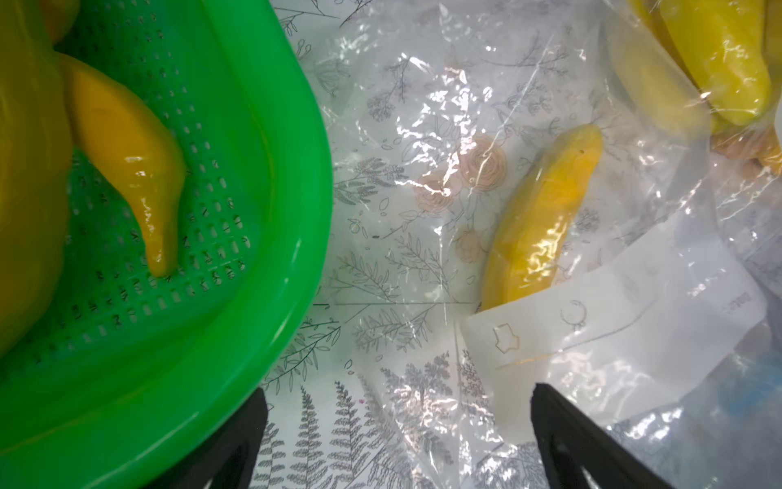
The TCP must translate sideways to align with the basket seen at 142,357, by 12.3cm left.
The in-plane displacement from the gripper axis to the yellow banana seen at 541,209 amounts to 8.3cm right and 3.3cm up.
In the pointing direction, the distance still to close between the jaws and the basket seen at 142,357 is 3.3cm.
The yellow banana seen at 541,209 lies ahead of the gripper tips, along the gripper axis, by 8.5cm.
